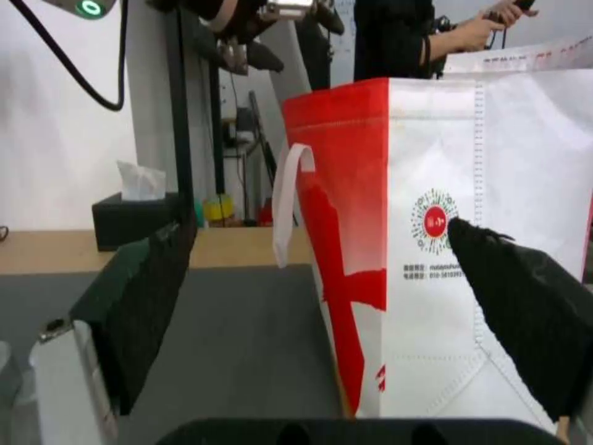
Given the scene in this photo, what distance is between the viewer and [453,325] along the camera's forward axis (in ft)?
0.936

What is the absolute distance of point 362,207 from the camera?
0.956ft

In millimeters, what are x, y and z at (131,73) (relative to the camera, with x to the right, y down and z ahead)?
(-472, -318, 849)

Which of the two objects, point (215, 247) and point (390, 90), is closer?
point (390, 90)

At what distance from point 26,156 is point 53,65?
0.221m

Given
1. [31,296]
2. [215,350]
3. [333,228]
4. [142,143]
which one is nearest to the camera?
[333,228]

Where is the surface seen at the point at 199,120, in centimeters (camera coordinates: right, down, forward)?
(-43.4, -34.1, 133.5)

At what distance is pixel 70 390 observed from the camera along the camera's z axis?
60 millimetres

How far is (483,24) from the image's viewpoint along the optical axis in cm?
105.0

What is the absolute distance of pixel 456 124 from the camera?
27.2 centimetres

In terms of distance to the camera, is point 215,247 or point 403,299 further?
point 215,247

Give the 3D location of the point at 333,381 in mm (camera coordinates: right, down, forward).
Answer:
(50, 164, 414)

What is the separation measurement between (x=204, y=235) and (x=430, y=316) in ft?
2.262

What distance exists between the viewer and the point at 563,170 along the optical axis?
0.262 meters

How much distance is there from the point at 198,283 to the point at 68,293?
250 millimetres

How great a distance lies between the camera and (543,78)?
0.256 m

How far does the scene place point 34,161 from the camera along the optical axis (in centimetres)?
87.4

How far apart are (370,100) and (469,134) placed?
0.093 metres

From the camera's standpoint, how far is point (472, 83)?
26.9cm

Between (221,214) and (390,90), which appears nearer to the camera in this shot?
(390,90)

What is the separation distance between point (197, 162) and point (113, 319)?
1297mm

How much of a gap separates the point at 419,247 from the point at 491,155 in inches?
3.53

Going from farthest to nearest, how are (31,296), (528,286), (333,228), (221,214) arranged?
(221,214), (31,296), (333,228), (528,286)
